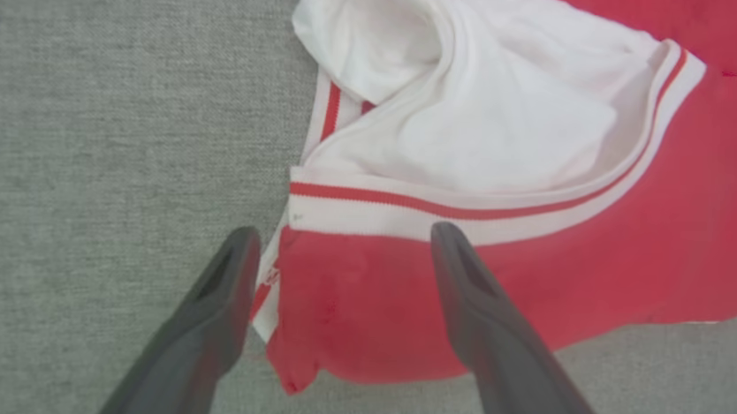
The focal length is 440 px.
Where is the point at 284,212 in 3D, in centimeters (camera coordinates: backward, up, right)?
(-13.6, -0.1, -2.6)

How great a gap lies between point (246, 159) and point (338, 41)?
0.046 meters

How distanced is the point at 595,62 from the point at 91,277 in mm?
175

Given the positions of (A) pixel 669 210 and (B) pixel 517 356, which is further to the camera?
(A) pixel 669 210

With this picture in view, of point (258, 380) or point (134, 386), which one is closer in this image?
point (134, 386)

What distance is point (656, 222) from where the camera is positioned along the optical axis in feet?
0.553

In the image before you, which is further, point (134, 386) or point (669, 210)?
point (669, 210)

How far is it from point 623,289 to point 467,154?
9.1 cm

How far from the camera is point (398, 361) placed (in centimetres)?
14.3

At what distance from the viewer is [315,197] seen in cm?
13.2

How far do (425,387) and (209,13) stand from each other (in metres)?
0.145

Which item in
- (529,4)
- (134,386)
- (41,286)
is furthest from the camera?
(529,4)

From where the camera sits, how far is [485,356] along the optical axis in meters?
0.076

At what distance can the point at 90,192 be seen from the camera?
126 mm

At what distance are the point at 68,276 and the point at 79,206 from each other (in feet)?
0.068

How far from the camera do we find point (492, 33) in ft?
0.462

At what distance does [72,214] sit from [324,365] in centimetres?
8.9

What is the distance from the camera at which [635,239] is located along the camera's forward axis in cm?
16.7

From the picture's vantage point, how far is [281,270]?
13.3 cm

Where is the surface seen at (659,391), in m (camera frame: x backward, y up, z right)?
(-0.181, -0.078, 0.124)

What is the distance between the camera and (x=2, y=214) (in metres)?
0.120

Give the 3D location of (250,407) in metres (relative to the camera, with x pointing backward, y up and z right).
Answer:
(-0.137, -0.064, -0.037)

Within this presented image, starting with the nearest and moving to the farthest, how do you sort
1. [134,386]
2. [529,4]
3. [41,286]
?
[134,386]
[41,286]
[529,4]
